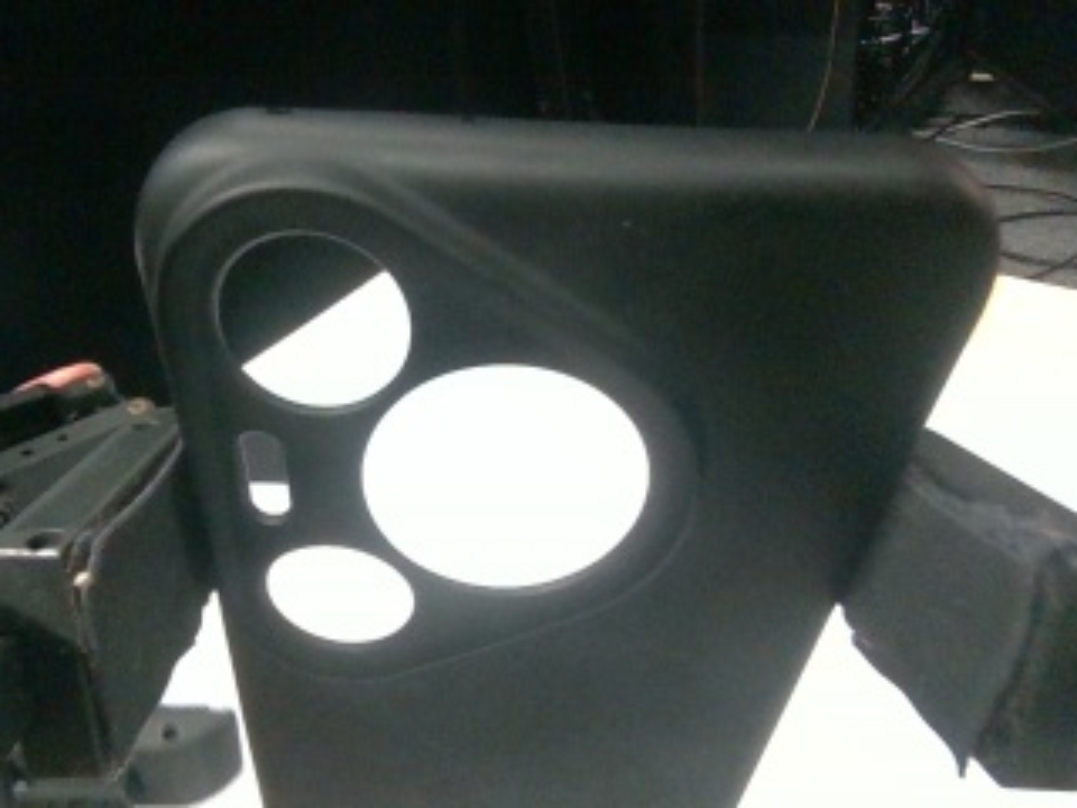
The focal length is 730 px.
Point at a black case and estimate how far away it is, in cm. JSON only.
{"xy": [735, 274], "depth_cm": 6.3}
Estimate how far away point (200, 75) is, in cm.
94.1
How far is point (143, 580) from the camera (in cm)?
7.4
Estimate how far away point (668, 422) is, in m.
0.07
